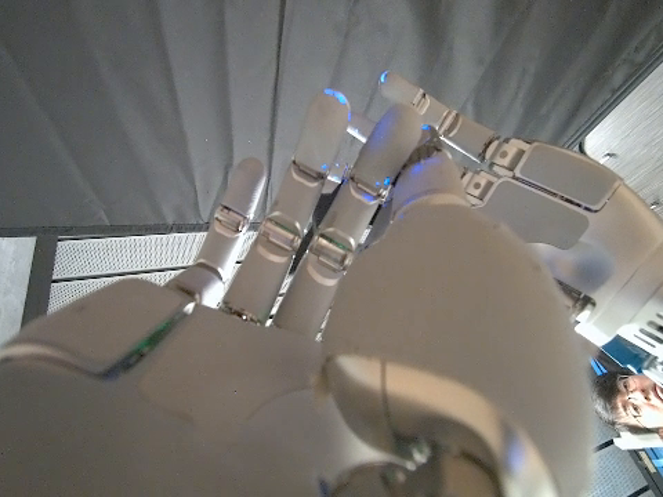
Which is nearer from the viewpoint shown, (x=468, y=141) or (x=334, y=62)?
(x=468, y=141)

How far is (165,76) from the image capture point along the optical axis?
0.473m

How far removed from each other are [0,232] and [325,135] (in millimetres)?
895

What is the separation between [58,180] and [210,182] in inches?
11.08

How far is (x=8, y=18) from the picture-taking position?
369 millimetres

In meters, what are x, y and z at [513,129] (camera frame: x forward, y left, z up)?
(0.764, -0.423, 0.258)

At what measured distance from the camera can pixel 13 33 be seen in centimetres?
38.1

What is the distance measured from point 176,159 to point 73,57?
0.205 metres

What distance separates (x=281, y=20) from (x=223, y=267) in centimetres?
46.6

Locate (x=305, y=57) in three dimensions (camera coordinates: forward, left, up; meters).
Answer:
(0.512, 0.044, 0.289)

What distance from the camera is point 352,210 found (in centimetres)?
11.7

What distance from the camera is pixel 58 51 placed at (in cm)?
40.9

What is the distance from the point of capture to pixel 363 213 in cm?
11.7

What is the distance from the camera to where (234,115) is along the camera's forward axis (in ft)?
1.819

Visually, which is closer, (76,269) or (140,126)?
(140,126)

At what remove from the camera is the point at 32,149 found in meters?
0.505

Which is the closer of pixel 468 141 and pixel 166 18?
pixel 468 141
